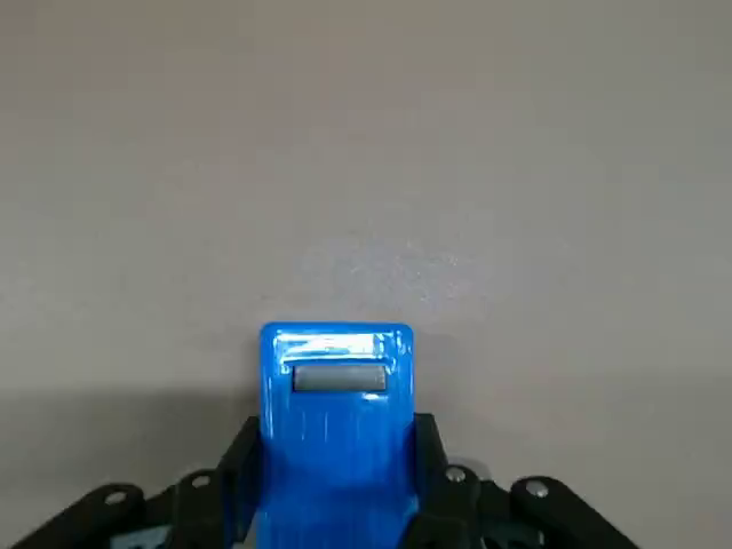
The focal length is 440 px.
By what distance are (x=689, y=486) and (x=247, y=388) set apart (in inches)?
7.10

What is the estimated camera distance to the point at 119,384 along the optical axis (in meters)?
0.162

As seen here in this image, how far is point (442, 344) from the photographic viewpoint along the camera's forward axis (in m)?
0.174

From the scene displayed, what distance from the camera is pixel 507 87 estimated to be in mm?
198

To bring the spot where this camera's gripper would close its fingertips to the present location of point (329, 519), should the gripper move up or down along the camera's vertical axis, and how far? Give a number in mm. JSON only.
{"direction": "down", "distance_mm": 21}

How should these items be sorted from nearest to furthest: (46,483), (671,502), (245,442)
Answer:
1. (245,442)
2. (46,483)
3. (671,502)

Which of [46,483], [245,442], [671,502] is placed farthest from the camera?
[671,502]

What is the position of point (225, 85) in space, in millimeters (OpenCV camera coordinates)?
(-59, -80, 185)

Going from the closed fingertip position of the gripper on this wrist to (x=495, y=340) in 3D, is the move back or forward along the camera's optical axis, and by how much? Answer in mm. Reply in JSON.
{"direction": "forward", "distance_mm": 21}

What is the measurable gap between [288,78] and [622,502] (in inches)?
8.68

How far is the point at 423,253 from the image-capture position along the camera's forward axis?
18.0cm

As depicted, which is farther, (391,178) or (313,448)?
(391,178)

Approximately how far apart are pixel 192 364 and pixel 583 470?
0.158 m

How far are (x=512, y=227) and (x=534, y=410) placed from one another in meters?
0.075

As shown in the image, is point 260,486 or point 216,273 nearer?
point 260,486

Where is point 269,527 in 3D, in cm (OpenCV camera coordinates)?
(-3.0, 7.7, 13.5)

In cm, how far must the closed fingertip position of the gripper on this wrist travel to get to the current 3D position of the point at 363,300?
5.0

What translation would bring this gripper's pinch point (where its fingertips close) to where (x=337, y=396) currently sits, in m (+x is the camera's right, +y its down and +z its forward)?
(-0.001, -0.017, -0.016)

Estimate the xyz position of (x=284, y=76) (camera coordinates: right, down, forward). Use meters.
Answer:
(-0.036, -0.086, 0.188)

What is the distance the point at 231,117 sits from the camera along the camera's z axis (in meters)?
0.183

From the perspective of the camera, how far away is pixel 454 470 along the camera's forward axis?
107 millimetres

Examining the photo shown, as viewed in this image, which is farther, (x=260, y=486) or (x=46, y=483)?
(x=46, y=483)

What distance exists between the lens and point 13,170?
171mm

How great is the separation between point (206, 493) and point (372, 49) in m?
0.181

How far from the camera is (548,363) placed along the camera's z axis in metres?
0.178

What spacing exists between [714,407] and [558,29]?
181 millimetres

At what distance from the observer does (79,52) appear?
181 mm
